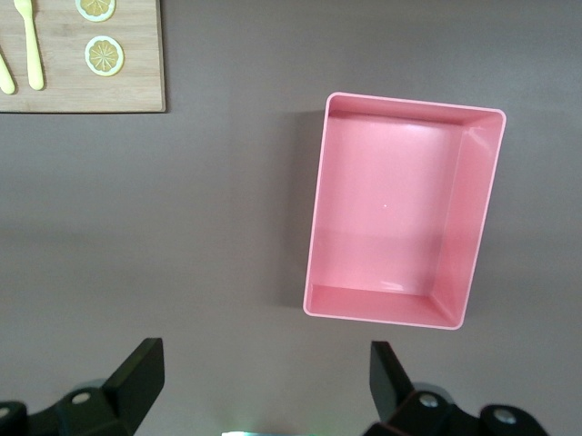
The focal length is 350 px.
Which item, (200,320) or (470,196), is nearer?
(470,196)

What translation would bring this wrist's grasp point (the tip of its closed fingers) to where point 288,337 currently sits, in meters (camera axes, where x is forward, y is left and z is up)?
(0.480, -0.002, -0.157)

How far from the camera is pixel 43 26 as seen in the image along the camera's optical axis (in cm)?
53.8

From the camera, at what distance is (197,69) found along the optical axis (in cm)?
55.9

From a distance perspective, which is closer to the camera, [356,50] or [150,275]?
[356,50]

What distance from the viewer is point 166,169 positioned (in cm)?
59.1

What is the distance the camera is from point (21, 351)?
0.664m

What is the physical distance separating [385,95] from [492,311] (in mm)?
422

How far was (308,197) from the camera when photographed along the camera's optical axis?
1.949ft

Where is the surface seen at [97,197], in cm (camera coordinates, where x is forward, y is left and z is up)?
(60.4, 33.8, 3.8)

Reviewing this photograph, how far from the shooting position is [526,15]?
0.531m

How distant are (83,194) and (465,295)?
64.1cm

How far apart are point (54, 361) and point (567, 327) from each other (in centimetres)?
95.5

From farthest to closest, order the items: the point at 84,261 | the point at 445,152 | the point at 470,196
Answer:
the point at 84,261, the point at 445,152, the point at 470,196

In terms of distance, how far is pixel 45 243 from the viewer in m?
0.622

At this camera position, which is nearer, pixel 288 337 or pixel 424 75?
pixel 424 75

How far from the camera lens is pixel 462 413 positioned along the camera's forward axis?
4.18 inches

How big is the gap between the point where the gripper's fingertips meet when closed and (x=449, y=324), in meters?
0.451

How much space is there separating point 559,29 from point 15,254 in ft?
3.204

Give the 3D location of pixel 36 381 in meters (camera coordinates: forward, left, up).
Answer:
(0.676, 0.497, -0.314)

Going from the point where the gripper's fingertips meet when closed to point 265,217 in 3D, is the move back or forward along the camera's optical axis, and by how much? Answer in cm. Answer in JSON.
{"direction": "forward", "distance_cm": 43.9}

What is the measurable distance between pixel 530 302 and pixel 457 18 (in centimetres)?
49.3

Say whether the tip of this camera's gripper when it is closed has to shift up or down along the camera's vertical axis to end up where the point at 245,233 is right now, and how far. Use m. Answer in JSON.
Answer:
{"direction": "up", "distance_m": 0.035}

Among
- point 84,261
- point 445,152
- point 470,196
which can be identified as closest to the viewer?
point 470,196

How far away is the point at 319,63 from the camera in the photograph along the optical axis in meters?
0.553

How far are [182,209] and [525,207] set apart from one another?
1.904ft

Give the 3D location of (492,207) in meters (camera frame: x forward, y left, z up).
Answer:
(0.588, -0.335, 0.020)
